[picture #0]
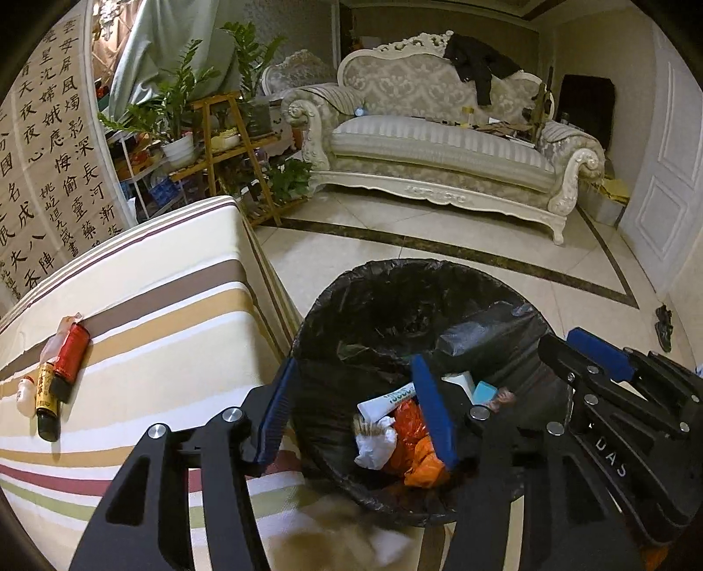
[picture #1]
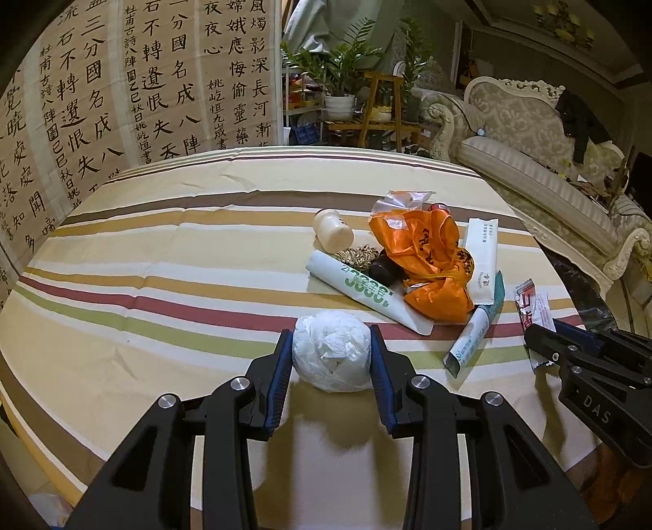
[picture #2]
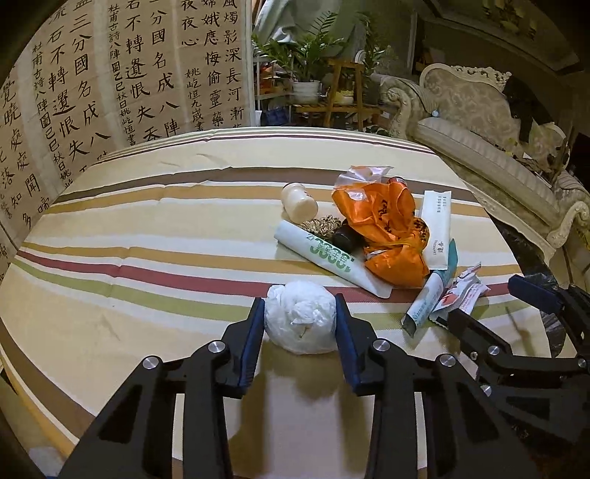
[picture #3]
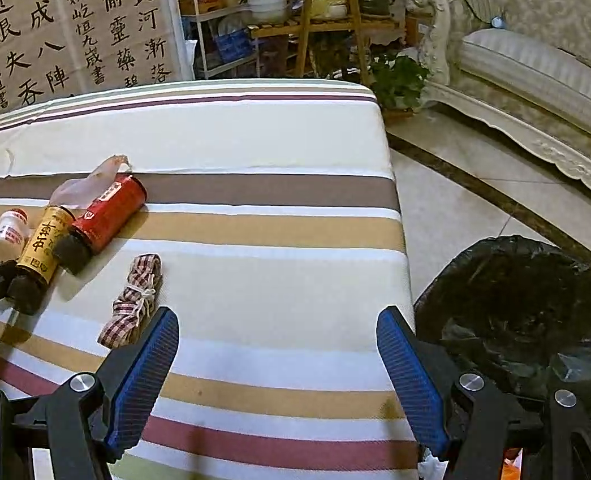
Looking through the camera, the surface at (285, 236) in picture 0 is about 132.5 cm away.
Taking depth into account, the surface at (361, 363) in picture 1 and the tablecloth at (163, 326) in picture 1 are 13.2 cm apart.
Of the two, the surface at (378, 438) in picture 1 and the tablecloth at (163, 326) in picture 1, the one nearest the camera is the surface at (378, 438) in picture 1.
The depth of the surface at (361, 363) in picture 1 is 10.3 cm.
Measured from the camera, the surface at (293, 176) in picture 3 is 22.5 cm away.
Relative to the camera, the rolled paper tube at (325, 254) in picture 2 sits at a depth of 15.8 cm.
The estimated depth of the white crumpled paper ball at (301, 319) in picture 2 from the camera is 10.5 cm.
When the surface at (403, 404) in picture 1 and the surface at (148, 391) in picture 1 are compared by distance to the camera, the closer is the surface at (403, 404) in picture 1.
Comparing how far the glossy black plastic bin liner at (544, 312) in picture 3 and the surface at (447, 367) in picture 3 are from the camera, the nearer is the surface at (447, 367) in picture 3.
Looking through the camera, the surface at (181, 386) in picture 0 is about 13.1 cm away.
